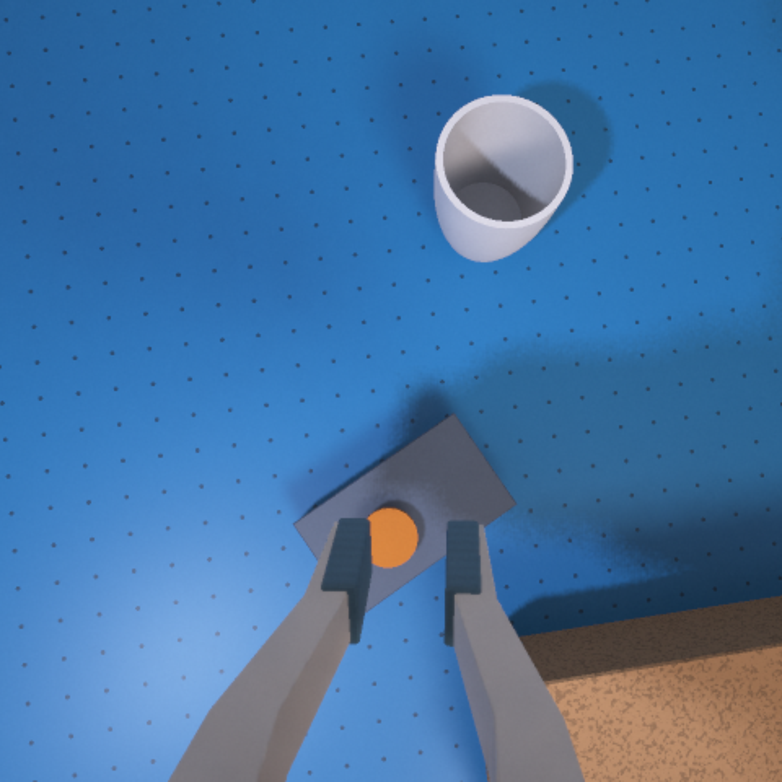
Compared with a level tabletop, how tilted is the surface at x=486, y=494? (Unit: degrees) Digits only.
0

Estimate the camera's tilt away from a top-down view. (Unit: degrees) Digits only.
5

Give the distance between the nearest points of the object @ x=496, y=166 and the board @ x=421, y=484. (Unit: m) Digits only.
0.060

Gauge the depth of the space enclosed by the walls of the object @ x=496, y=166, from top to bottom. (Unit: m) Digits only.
0.054

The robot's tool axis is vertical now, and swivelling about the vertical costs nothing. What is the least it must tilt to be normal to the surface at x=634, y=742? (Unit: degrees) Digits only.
0

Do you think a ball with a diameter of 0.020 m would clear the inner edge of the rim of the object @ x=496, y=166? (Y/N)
Y

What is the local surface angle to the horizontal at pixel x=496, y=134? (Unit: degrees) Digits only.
87

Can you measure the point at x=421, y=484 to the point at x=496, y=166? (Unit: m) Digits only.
0.128

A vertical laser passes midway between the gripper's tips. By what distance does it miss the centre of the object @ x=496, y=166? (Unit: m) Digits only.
0.122

